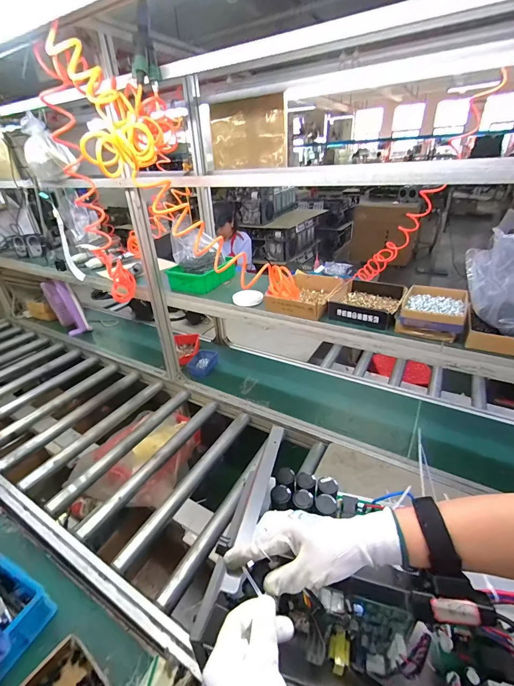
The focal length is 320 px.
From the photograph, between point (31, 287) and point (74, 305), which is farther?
point (31, 287)

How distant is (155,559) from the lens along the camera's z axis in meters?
1.48

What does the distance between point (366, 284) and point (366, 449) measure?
1.735 feet

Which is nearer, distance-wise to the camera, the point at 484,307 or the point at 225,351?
the point at 484,307

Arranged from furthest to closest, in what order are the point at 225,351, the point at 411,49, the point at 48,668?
the point at 225,351 > the point at 411,49 > the point at 48,668

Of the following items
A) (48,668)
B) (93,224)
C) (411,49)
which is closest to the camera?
(48,668)

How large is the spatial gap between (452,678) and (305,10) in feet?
4.45

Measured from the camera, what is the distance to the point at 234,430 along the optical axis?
1.11 meters

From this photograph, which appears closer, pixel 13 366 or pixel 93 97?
pixel 93 97

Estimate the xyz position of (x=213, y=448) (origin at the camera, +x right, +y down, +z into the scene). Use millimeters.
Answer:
(-149, 364, 1091)

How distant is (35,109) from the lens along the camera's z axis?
986mm

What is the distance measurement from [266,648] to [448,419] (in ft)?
3.33

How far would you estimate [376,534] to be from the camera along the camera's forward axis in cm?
32.8

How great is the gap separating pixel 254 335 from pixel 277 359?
185 mm

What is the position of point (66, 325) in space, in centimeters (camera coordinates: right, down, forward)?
(-108.8, -10.3, 180.6)

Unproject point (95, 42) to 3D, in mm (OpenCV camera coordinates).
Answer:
(-410, -765, 803)

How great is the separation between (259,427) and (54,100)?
1.17 m

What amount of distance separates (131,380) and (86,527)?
0.71 metres

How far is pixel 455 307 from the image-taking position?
78.7cm

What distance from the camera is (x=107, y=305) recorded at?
220.1 cm

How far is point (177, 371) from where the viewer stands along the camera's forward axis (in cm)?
135.3

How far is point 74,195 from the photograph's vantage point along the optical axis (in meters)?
1.76

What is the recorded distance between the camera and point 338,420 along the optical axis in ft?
3.77
